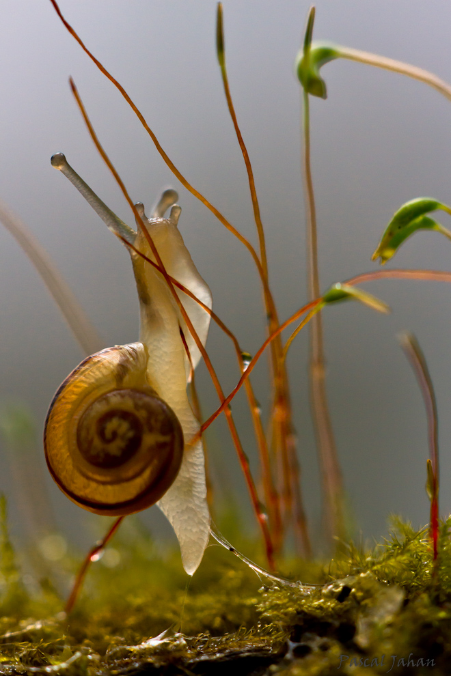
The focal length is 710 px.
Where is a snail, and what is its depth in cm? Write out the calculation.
Position in the image: (140, 395)
Edges: (143, 207), (188, 573)
Span in the image = √((188 − 143)² + (573 − 207)²) = 369 px
Real span ≈ 1.4 cm
Distance from the camera = focal length × real span / span in the image = 710 × 1.4 / 369 = 2.7 cm
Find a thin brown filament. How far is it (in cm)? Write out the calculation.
Position in the image: (266, 289)
Edges: (221, 6), (278, 547)
Span in the image = √((278 − 221)² + (547 − 6)²) = 544 px
Real span ≈ 2.5 cm
Distance from the camera = focal length × real span / span in the image = 710 × 2.5 / 544 = 3.3 cm
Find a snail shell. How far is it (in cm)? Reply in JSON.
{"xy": [112, 434], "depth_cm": 2.6}
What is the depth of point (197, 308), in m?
0.031
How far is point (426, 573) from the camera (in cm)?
2.6
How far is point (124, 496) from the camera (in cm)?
2.6
